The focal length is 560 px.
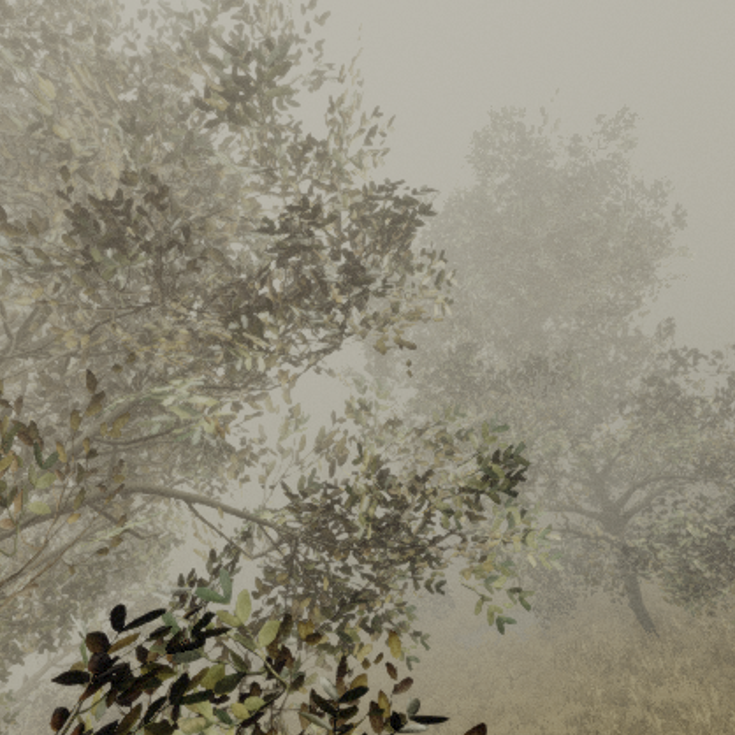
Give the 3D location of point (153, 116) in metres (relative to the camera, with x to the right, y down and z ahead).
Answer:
(-2.32, -2.72, 5.76)

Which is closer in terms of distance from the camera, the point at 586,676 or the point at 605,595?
the point at 586,676

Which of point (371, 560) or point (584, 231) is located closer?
point (371, 560)

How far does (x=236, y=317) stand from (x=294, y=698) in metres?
21.6

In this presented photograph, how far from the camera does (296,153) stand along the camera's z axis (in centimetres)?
601

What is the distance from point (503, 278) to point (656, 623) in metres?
11.1

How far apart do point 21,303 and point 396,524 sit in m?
4.61

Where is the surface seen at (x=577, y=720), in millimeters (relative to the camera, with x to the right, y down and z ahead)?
(4537, 7677, 13288)

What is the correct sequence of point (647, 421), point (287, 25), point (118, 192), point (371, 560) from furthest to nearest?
point (647, 421), point (371, 560), point (287, 25), point (118, 192)

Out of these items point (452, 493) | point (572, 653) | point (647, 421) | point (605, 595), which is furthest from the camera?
point (605, 595)

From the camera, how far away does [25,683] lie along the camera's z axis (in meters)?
14.1

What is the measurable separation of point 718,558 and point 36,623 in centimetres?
1423

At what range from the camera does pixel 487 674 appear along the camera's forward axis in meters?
17.3

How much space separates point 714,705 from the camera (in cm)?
1174

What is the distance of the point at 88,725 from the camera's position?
278 centimetres

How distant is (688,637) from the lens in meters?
15.6

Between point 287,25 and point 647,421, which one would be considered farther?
point 647,421

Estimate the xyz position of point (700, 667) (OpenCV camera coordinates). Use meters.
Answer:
(7.91, 7.12, 14.68)

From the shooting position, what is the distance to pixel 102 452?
21.8ft

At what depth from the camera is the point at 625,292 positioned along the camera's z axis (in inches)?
705

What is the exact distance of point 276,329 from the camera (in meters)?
5.29

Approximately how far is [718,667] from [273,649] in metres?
14.7

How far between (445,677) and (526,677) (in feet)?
9.71
